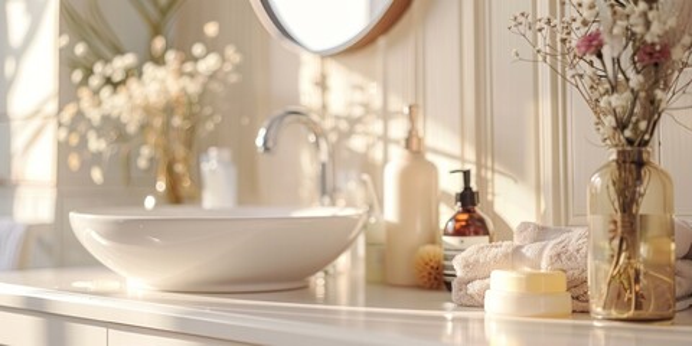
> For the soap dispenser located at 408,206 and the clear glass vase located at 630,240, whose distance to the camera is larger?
the soap dispenser
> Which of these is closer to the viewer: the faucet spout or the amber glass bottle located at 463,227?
the amber glass bottle
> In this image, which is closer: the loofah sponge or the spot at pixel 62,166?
the loofah sponge
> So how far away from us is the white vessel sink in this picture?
2.04 meters
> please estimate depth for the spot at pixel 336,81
2.54 meters
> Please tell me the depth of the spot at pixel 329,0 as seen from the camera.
2.53 meters
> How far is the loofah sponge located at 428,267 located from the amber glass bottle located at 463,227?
0.11 meters
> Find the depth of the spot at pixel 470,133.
2.31 meters
